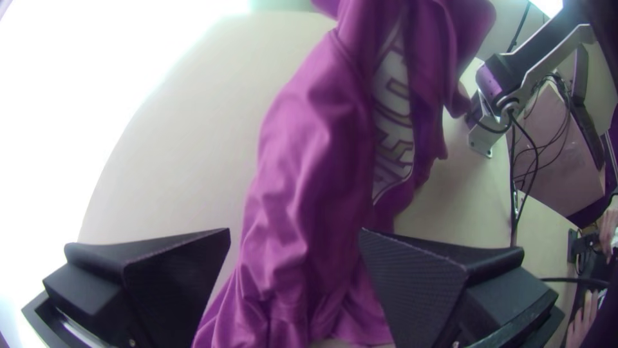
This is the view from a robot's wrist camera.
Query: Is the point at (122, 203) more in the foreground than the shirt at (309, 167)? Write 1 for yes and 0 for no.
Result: 0
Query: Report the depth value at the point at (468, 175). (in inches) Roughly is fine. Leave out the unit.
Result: 10
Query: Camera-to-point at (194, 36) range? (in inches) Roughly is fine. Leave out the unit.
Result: 19
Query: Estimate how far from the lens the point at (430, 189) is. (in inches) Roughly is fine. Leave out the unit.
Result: 10
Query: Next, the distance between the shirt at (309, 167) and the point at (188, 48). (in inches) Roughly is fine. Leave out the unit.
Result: 21
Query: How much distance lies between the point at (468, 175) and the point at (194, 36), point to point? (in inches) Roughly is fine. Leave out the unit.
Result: 28
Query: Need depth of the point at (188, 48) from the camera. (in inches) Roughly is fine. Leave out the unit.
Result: 18
